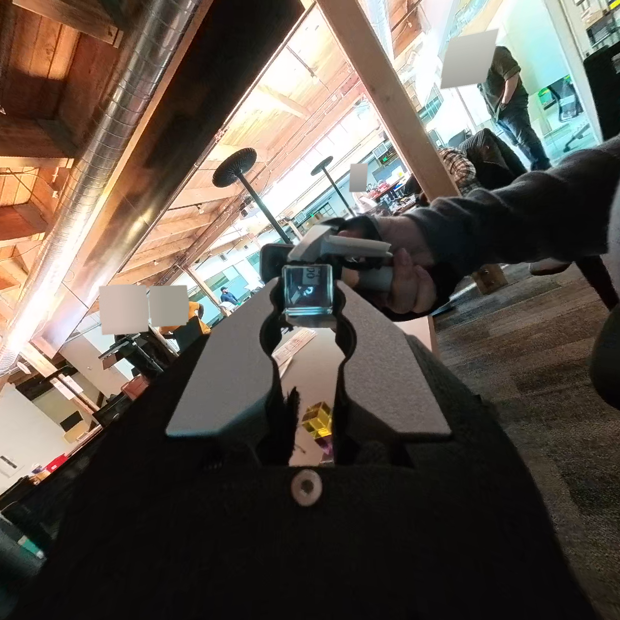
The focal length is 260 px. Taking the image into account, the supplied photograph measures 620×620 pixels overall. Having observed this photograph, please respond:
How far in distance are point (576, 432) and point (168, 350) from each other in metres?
2.48

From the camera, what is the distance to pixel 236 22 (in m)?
1.91

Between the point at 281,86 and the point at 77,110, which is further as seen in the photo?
the point at 281,86

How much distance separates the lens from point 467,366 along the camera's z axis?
1.55 meters

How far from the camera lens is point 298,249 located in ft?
0.49

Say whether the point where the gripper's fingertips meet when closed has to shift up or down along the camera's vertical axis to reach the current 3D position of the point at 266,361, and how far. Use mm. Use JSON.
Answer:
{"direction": "down", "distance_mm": 31}

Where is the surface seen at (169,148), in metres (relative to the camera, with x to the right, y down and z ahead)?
(-1.454, -1.668, 2.684)

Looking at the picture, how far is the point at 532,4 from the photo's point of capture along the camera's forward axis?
2.18m

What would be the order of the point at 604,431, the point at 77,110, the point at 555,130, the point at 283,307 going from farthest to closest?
the point at 555,130
the point at 77,110
the point at 604,431
the point at 283,307

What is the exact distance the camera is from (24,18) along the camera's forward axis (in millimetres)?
1746

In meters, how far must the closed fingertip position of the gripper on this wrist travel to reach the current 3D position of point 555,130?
5.39

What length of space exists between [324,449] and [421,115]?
6450 mm

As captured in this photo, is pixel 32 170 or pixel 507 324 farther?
pixel 32 170

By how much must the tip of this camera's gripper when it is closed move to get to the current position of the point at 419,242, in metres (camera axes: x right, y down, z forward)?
(0.107, -0.051, 0.102)

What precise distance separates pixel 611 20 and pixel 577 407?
3.13m

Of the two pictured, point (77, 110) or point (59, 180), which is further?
point (59, 180)

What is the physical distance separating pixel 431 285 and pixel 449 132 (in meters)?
5.80

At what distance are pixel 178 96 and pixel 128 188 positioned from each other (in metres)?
1.38

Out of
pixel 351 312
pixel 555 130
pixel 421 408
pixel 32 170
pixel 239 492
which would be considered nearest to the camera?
pixel 239 492

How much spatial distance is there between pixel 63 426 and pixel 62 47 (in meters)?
5.18

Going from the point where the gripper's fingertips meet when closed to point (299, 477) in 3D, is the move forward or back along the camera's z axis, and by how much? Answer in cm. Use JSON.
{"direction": "back", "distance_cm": 10.0}

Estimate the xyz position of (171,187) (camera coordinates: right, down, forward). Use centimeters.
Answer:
(-159.4, -141.1, 299.6)

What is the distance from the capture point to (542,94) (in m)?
3.16

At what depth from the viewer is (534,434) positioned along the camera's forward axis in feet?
3.44

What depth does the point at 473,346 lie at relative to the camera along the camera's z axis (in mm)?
1650

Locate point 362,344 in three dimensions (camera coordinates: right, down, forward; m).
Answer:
(0.018, 0.012, 0.091)

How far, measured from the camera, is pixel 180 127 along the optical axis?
8.168ft
